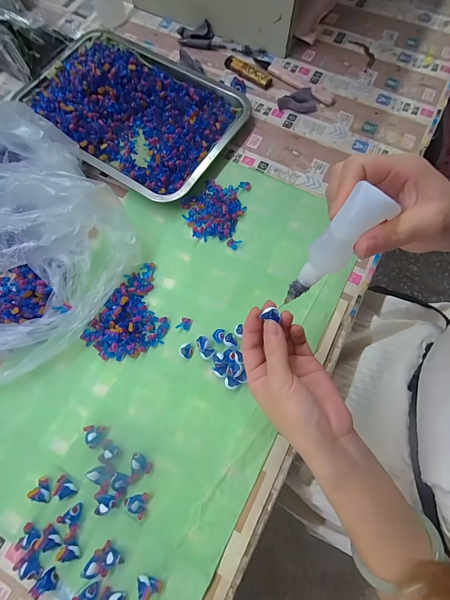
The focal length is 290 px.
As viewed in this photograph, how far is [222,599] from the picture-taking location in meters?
0.268

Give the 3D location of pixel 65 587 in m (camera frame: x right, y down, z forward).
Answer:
(-0.146, 0.264, 0.270)

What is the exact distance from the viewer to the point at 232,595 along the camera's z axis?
27.1cm

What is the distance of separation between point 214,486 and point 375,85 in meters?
0.587

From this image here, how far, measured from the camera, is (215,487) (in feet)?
0.956

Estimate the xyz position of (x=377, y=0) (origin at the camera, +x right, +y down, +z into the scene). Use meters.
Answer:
(0.264, -0.519, 0.499)

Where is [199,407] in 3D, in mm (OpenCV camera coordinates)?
(-28, 115, 313)

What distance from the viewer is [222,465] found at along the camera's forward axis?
29.7 cm

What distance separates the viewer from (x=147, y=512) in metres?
0.285

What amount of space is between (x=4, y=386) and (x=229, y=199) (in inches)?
13.33

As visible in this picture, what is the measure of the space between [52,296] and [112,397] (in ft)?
0.427

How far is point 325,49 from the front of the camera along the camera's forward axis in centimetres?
46.5

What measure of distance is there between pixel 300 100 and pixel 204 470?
0.500m

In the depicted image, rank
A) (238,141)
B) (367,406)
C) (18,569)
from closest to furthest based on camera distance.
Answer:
1. (18,569)
2. (367,406)
3. (238,141)

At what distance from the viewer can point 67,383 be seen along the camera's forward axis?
1.060 feet

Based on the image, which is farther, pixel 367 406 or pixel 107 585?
pixel 367 406

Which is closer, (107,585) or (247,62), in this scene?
(107,585)

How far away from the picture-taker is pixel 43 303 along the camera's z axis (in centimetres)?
33.0

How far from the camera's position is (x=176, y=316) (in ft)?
1.116

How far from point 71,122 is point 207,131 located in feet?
0.616

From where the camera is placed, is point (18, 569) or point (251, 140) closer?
point (18, 569)

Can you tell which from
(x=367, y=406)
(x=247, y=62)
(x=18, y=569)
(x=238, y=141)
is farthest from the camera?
(x=247, y=62)

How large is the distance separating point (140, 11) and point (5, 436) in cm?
69.3
